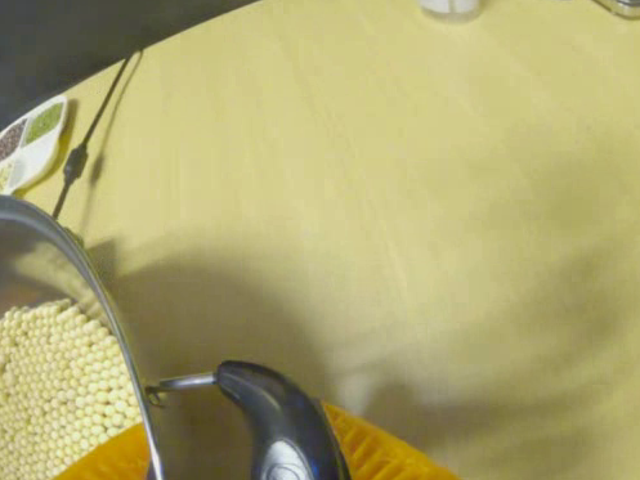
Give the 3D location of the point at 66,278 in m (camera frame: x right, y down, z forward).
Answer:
(-0.129, 0.023, 0.182)

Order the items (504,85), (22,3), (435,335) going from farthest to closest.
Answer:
(22,3) → (504,85) → (435,335)

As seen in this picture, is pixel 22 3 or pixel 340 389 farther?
pixel 22 3

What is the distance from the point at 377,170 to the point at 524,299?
0.10 meters

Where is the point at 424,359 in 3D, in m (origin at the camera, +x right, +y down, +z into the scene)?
(0.043, 0.054, 0.157)

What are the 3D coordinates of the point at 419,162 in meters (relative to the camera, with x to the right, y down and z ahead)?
(0.051, -0.043, 0.200)

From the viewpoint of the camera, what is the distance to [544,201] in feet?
0.56

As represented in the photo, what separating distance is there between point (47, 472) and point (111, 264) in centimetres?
14.8

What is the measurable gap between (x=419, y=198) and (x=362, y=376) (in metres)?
0.09

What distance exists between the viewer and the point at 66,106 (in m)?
0.32

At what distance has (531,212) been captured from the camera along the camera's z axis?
6.71 inches

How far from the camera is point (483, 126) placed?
0.657 ft

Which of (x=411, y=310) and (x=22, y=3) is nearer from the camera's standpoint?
(x=411, y=310)

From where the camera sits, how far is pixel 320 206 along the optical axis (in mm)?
204

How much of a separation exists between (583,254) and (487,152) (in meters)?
0.07

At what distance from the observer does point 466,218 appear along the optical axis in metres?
0.18

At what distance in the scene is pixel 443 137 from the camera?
20.4cm

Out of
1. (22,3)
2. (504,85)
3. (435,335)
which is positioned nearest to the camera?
(435,335)

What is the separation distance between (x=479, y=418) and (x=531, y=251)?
80 mm

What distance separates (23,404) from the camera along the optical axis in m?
0.17

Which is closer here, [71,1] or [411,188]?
[411,188]

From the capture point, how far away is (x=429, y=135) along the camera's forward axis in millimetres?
207

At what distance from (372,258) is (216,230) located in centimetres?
8.6
